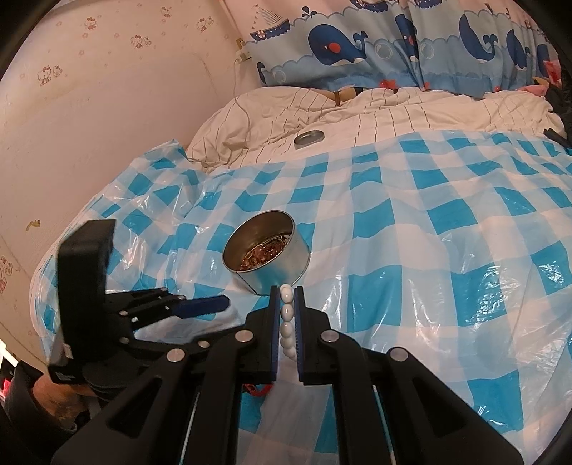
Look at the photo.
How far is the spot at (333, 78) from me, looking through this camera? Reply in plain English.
I'd estimate 795 millimeters.
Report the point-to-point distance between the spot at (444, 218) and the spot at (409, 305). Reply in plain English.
Around 129 millimeters.
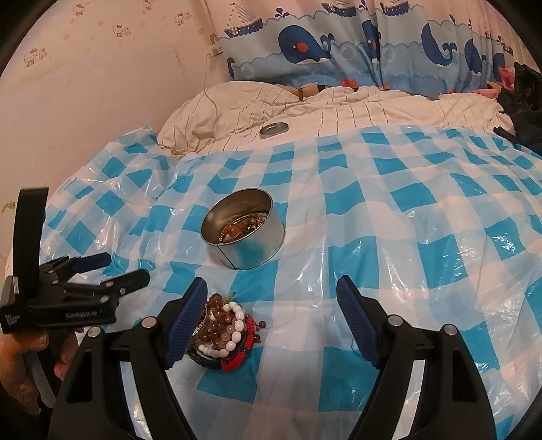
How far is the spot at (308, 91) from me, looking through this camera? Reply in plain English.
I'd estimate 805 millimeters.
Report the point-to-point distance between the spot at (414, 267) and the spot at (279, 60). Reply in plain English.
Around 1051 millimeters.
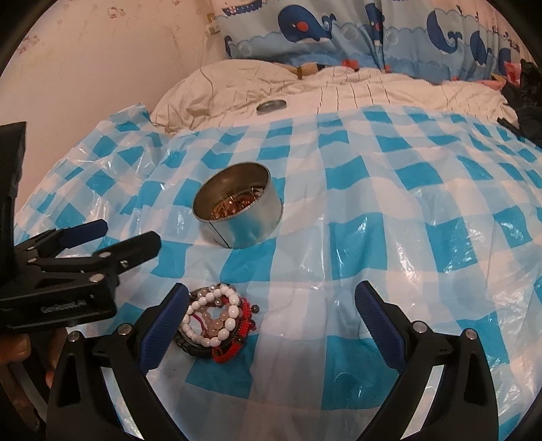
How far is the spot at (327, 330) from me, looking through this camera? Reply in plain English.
I'd estimate 134 millimeters.
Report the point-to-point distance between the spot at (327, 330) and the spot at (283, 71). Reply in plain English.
Around 988 millimeters.
